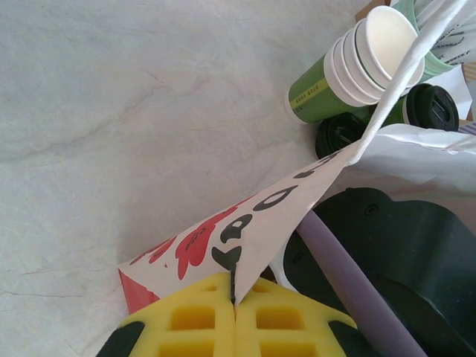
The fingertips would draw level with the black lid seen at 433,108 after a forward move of 31 centimetres.
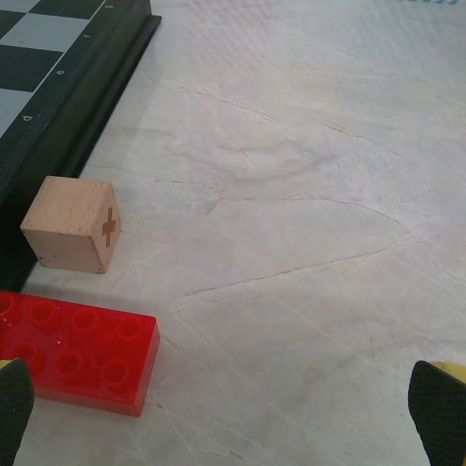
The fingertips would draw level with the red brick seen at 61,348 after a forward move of 4 centimetres.
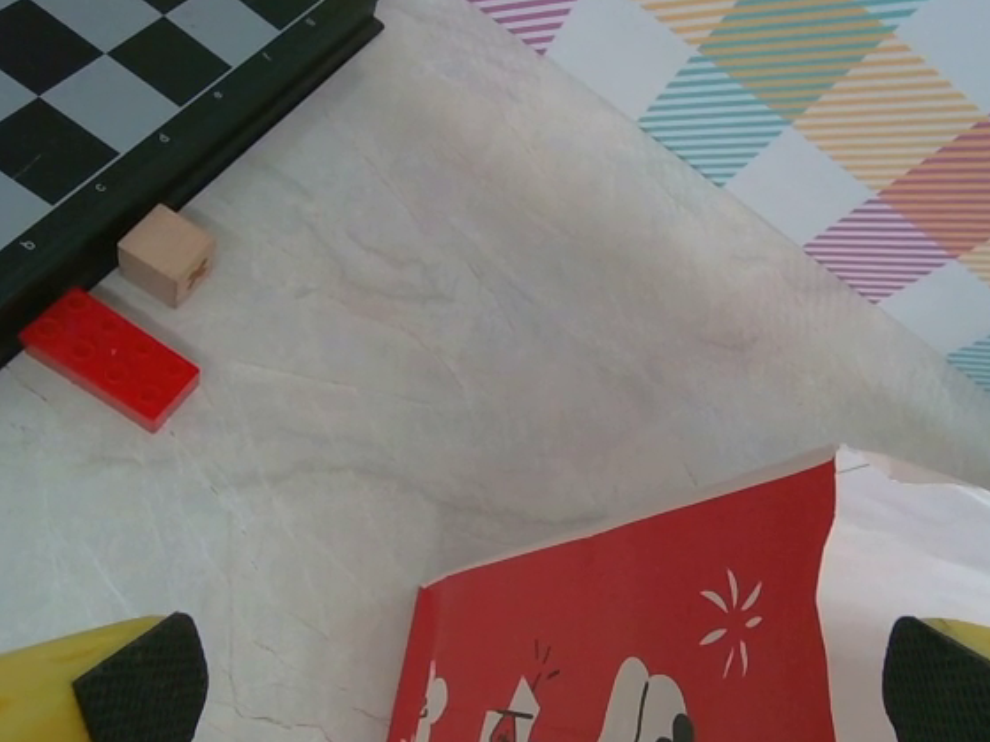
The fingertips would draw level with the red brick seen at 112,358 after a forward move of 21 centimetres.
